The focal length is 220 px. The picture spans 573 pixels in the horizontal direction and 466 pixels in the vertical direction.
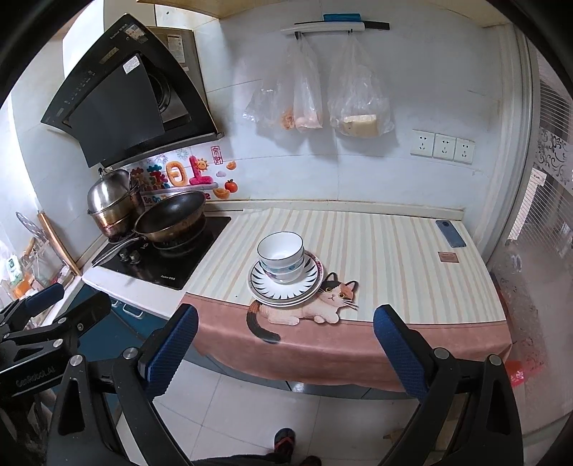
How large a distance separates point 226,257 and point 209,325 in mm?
262

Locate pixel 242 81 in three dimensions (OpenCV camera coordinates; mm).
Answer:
(-146, -558, 603)

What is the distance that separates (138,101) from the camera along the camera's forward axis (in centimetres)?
47.8

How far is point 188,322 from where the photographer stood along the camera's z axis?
10.1 centimetres

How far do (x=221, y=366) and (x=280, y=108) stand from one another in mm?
1100

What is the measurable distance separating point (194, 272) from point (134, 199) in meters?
0.525

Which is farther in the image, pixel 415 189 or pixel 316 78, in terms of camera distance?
pixel 415 189

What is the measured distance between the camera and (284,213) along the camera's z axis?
898 millimetres

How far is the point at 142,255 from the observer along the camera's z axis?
80.4cm

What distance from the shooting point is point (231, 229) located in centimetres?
85.7

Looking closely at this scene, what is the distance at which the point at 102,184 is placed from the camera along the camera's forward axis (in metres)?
0.720

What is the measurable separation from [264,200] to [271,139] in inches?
10.60

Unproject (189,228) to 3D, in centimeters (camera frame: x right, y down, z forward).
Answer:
(-33.5, -5.2, 73.0)

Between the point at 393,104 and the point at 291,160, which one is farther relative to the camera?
the point at 291,160

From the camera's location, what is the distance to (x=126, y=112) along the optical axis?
1.664 ft

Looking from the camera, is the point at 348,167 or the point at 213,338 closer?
the point at 213,338

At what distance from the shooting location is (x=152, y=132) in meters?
0.555

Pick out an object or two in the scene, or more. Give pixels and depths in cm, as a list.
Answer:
- black wok [172,214]: 85.6 cm
- gas stove [165,258]: 76.8 cm
- phone [450,233]: 66.5 cm
- steel pot [110,200]: 74.3 cm
- striped cat-print counter cloth [394,258]: 63.0 cm
